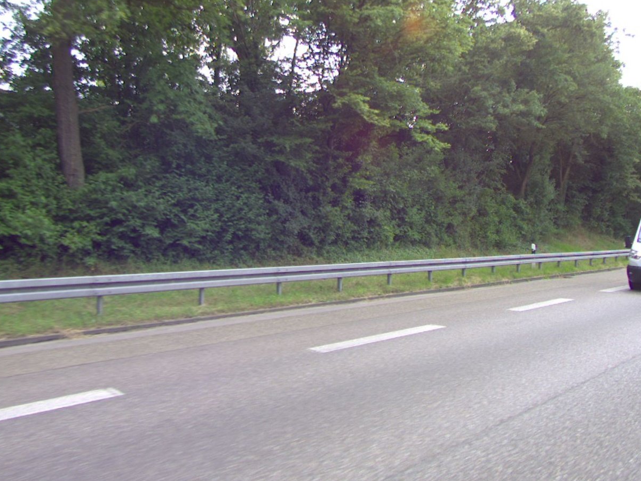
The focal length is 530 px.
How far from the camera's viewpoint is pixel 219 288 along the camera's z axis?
38.0ft

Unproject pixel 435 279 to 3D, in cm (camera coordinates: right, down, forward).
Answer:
(321, 107, 1584)

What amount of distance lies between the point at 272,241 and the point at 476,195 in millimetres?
13390

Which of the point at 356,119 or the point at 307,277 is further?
the point at 356,119

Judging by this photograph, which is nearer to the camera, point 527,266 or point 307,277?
point 307,277

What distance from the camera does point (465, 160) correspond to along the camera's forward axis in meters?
25.4

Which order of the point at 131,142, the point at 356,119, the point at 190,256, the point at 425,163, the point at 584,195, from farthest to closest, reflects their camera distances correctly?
the point at 584,195 → the point at 425,163 → the point at 356,119 → the point at 131,142 → the point at 190,256

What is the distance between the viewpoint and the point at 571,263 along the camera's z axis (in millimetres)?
24947

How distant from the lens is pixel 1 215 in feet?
31.8

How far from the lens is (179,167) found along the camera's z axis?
14.3 m

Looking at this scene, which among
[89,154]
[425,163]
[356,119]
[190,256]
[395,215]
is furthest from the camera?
[425,163]

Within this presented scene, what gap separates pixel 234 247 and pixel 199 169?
2270mm

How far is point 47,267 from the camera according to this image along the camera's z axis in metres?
10.3

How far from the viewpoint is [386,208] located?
20.1 metres

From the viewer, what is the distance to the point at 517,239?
26661 millimetres

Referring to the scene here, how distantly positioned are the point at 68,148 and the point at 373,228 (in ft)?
36.5

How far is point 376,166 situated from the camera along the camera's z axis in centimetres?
2036

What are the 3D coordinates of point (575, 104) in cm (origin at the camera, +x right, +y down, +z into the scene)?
(1211, -634, 2745)

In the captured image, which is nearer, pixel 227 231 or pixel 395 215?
pixel 227 231

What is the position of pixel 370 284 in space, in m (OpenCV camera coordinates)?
(1.20, 1.06, 13.48)

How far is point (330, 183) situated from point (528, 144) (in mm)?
17798

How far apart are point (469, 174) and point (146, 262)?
17707mm

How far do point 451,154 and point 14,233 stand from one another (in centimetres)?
1945
